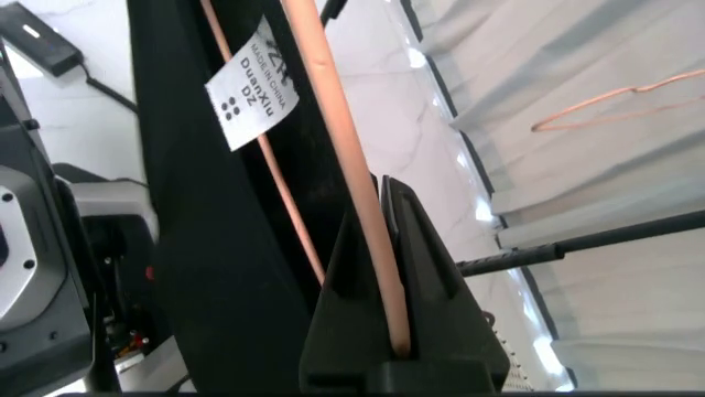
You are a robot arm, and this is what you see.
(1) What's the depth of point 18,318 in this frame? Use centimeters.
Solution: Approx. 27.6 cm.
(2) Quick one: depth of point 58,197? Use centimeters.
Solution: Approx. 33.9 cm.
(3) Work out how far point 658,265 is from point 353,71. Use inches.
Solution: Approx. 50.1 in.
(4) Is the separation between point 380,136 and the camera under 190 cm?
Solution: Yes.
